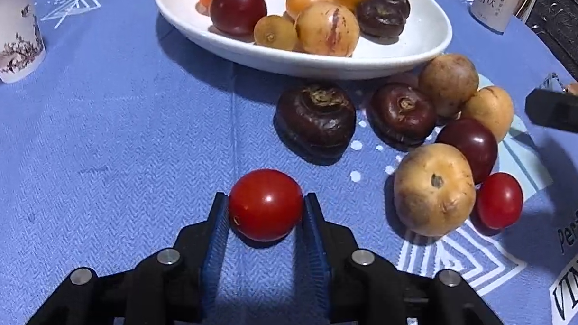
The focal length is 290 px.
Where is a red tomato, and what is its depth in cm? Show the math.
Pixel: (266, 205)
Endpoints: (228, 205), (302, 205)
Size in the image = 302 - 228 = 74 px
Actual size ~ 3.0 cm
Depth = focal length * actual size / size in the image = 290 * 3.0 / 74 = 11.8 cm
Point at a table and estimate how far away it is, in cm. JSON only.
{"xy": [80, 151], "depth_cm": 14.4}
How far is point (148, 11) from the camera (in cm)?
24.9
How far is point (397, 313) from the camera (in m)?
0.054
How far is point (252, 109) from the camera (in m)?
0.173
